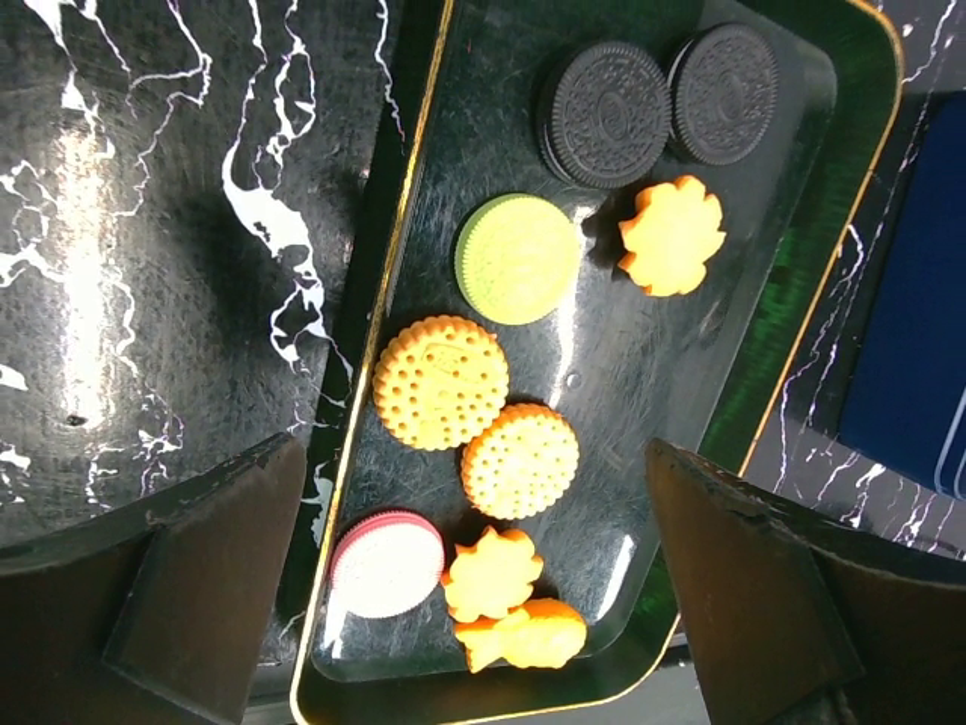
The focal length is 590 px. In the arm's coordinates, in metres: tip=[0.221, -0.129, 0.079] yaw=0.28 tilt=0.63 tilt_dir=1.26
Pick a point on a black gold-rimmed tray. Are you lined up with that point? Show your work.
Black gold-rimmed tray: at (636, 366)
Spot straight below the gripper: (417, 371)
Error right in the picture ≈ 0.098 m
Error up in the picture ≈ -0.015 m
Picture right, in the arm's axes = (cos(yaw), sin(yaw)) = (cos(0.28), sin(0.28)) = (0.961, 0.276)
Picture up, in the arm's axes = (-sin(yaw), cos(yaw)) = (-0.276, 0.961)
Move = error right * picture right + error up * picture up = 0.098 * (0.961, 0.276) + (-0.015) * (-0.276, 0.961) = (0.098, 0.013) m
New position = tip + move = (0.221, -0.129) + (0.098, 0.013) = (0.319, -0.116) m
Length of the move = sqrt(0.098^2 + 0.013^2) = 0.099 m
Lined up (within 0.02 m)? 0.099 >= 0.02, so no
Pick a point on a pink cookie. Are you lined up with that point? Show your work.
Pink cookie: at (387, 562)
Spot straight below the gripper: (417, 371)
Error right in the picture ≈ -0.012 m
Error up in the picture ≈ -0.078 m
Picture right, in the arm's axes = (cos(yaw), sin(yaw)) = (cos(0.28), sin(0.28)) = (0.961, 0.276)
Picture up, in the arm's axes = (-sin(yaw), cos(yaw)) = (-0.276, 0.961)
Move = error right * picture right + error up * picture up = -0.012 * (0.961, 0.276) + (-0.078) * (-0.276, 0.961) = (0.010, -0.078) m
New position = tip + move = (0.221, -0.129) + (0.010, -0.078) = (0.231, -0.207) m
Length of the move = sqrt(0.010^2 + (-0.078)^2) = 0.079 m
Lined up (within 0.02 m)? 0.079 >= 0.02, so no
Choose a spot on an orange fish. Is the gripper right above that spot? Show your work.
Orange fish: at (545, 633)
Spot straight below the gripper: (417, 371)
Error right in the picture ≈ 0.053 m
Error up in the picture ≈ -0.129 m
Picture right, in the arm's axes = (cos(yaw), sin(yaw)) = (cos(0.28), sin(0.28)) = (0.961, 0.276)
Picture up, in the arm's axes = (-sin(yaw), cos(yaw)) = (-0.276, 0.961)
Move = error right * picture right + error up * picture up = 0.053 * (0.961, 0.276) + (-0.129) * (-0.276, 0.961) = (0.087, -0.109) m
New position = tip + move = (0.221, -0.129) + (0.087, -0.109) = (0.308, -0.238) m
Length of the move = sqrt(0.087^2 + (-0.109)^2) = 0.139 m
Lined up (within 0.02 m)? 0.139 >= 0.02, so no
